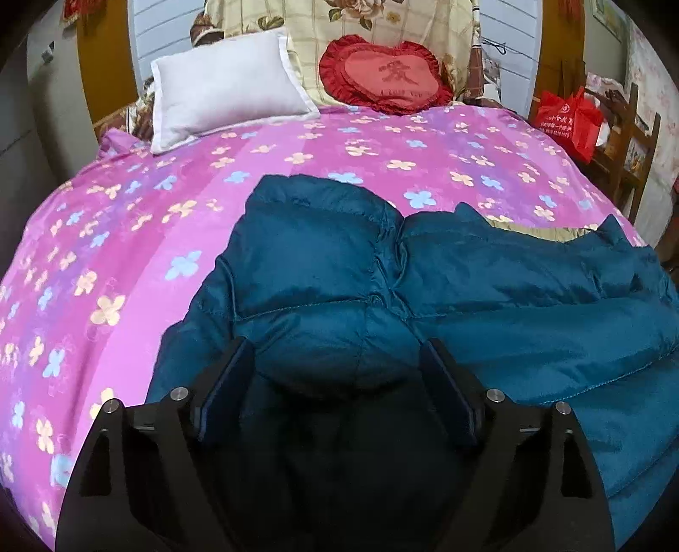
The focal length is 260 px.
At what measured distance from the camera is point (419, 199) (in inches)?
10.91

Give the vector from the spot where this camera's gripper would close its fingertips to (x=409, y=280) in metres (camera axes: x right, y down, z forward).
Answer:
(0.039, -0.034, 0.004)

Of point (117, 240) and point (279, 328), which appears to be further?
point (117, 240)

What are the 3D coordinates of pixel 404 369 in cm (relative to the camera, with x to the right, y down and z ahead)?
(3.2, 4.3, 11.5)

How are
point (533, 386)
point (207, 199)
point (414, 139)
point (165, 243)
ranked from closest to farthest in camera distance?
point (533, 386) → point (165, 243) → point (207, 199) → point (414, 139)

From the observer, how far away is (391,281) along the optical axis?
0.134 metres

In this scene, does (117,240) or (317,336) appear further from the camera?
(117,240)

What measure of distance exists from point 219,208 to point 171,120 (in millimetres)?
432

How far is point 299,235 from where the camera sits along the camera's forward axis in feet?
0.459

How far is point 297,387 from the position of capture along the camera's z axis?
11.1 cm

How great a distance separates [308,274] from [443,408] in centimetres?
8.8

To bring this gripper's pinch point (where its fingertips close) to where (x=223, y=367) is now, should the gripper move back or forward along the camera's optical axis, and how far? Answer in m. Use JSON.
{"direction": "back", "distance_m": 0.049}

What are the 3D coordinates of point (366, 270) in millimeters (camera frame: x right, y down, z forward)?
(16, -4, 135)

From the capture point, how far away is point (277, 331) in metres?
0.124

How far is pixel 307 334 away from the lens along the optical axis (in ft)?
0.403

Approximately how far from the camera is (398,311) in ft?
0.425

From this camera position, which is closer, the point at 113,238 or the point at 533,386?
the point at 533,386

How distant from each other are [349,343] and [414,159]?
0.333m

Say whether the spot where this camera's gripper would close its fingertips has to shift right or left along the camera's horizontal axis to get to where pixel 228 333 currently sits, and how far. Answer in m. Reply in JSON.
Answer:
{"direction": "left", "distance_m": 0.055}

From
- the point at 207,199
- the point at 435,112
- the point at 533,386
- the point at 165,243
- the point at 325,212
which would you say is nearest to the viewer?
the point at 533,386

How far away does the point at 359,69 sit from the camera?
64.1 centimetres

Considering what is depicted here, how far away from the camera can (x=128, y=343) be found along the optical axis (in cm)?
15.5

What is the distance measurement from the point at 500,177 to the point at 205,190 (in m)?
0.441

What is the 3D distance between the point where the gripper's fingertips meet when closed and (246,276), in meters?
0.060

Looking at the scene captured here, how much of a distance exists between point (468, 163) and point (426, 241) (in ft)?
1.053

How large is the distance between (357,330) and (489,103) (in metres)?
1.049

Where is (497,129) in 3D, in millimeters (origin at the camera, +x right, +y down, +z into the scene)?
(447, -413, 540)
